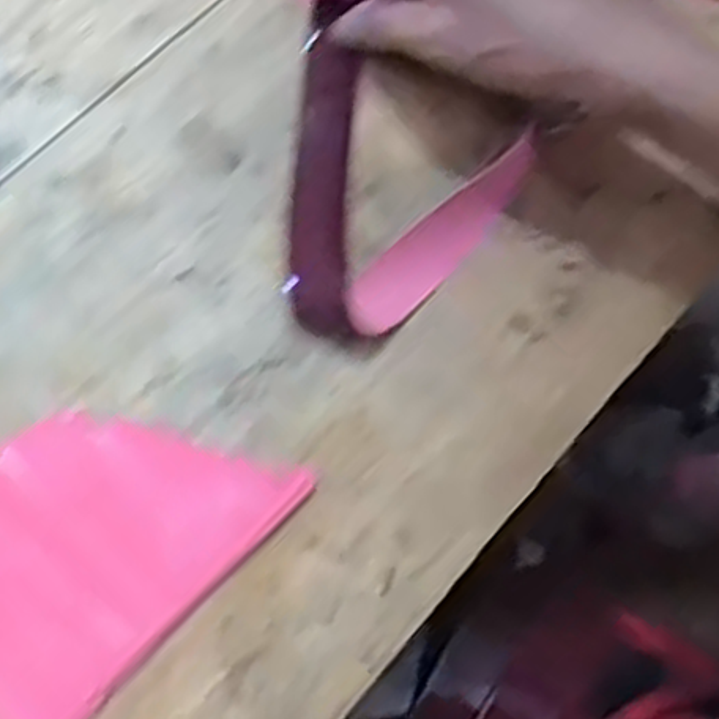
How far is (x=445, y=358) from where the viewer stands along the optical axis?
44.2 cm

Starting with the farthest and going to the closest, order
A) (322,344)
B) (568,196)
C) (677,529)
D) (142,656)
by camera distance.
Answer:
1. (677,529)
2. (568,196)
3. (322,344)
4. (142,656)

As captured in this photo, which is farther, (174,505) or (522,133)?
(522,133)

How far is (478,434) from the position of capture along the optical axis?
0.434 metres

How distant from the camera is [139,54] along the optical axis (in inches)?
18.79

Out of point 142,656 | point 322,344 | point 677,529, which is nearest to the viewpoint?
point 142,656

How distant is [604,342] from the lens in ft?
1.493

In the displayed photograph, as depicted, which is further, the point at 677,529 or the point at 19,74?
the point at 677,529

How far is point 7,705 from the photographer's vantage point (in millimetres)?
380

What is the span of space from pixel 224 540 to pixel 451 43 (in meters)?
0.208

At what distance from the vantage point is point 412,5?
17.26 inches

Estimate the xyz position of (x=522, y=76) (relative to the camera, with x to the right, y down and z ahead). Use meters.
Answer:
(0.062, -0.108, 0.422)

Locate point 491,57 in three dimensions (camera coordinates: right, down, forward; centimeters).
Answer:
(5.0, -11.6, 42.2)

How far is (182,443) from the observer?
1.383 feet

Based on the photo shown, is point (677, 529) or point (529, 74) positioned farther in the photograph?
point (677, 529)

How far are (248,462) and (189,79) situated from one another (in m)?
0.172

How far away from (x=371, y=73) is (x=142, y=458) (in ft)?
0.643

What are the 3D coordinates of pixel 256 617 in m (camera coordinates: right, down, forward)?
(-0.038, 0.093, 0.410)

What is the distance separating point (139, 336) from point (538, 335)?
16.0 centimetres

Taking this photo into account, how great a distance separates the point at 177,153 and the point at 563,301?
0.567ft

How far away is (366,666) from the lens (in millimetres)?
411

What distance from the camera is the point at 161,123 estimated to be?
46.7 centimetres

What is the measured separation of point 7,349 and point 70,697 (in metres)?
0.128
